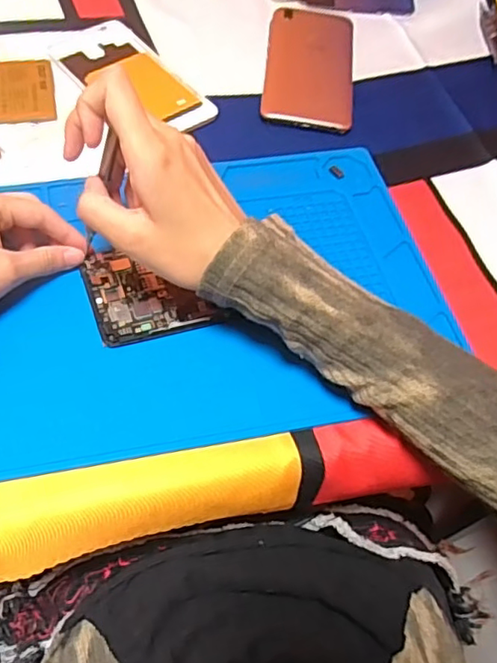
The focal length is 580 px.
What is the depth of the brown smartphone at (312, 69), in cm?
50.0
